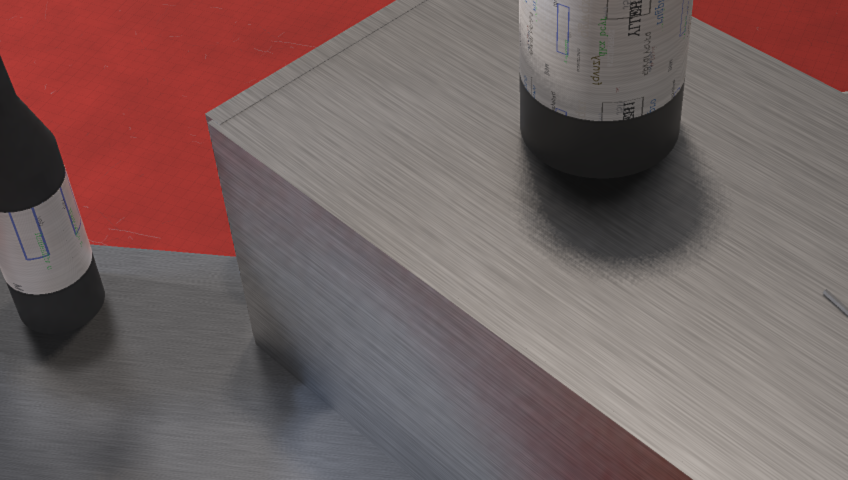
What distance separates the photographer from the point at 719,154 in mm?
739

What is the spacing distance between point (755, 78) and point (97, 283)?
18.02 inches

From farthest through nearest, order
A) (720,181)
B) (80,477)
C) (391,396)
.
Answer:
1. (80,477)
2. (391,396)
3. (720,181)

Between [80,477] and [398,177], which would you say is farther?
[80,477]

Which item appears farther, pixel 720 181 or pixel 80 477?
pixel 80 477

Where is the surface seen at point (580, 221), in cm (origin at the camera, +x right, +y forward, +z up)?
(8.1, 70.9, 1.0)

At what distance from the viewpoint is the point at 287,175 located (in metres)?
0.746

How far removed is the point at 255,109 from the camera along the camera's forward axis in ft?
2.582

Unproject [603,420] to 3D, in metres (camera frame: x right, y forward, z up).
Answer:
(0.082, 0.624, -0.082)

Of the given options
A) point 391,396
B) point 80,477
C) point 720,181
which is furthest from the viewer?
point 80,477

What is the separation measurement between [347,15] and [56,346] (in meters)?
0.408

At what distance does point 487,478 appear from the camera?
754 millimetres

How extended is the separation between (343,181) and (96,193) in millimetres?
358

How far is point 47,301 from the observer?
0.912 meters

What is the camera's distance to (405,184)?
2.413ft

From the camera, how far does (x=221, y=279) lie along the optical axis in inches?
37.88

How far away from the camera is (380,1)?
1.189m

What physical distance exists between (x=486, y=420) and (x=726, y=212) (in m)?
0.164

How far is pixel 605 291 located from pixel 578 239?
0.125 feet

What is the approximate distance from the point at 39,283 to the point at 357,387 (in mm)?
232

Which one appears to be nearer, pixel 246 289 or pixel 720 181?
pixel 720 181

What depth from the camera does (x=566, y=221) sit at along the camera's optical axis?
709 mm

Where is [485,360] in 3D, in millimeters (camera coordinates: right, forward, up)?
(30, 680, -60)
